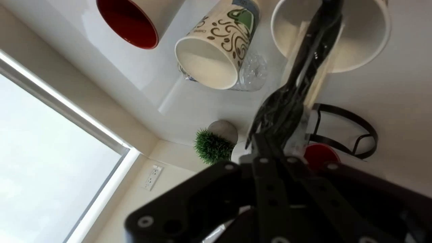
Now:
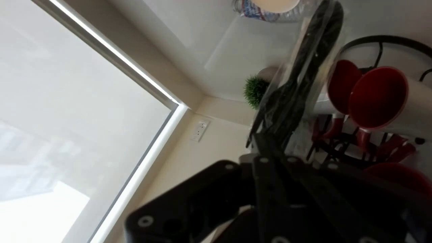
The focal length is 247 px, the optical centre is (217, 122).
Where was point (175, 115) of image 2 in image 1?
[126, 160]
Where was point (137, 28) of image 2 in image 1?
[83, 73]
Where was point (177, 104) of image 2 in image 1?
[128, 149]
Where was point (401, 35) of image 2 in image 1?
[335, 105]
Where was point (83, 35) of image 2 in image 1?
[18, 78]
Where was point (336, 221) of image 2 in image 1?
on the gripper
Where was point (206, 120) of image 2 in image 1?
[160, 166]
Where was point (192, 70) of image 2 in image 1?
[144, 115]
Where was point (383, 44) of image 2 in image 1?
[321, 111]
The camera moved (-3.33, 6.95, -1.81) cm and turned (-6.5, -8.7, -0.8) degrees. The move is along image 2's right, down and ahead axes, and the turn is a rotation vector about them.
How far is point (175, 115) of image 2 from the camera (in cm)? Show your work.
Same point in image 1: (126, 160)
Lens distortion: small
With the camera's turn undone = (126, 160) rotated by (6.5, 8.7, 0.8) degrees = (167, 130)
Disparity in y = 130 − 115 = 15 px
Pixels from centre = 130 − 122 = 8 px
Depth = (focal length × move down − pixels from centre × move ahead) / disparity = (247 × 6.95 − 8 × (-1.81)) / 15 = (1716.65 − (-14.48)) / 15 = 1731.13 / 15 = 115.4 cm
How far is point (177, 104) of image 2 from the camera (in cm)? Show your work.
Same point in image 1: (128, 149)
Lens distortion: small
With the camera's turn undone = (128, 149) rotated by (6.5, 8.7, 0.8) degrees = (169, 119)
Disparity in y = 119 − 104 = 15 px
Pixels from centre = 119 − 122 = -3 px
Depth = (focal length × move down − pixels from centre × move ahead) / disparity = (247 × 6.95 − (-3) × (-1.81)) / 15 = (1716.65 − 5.43) / 15 = 1711.22 / 15 = 114.1 cm
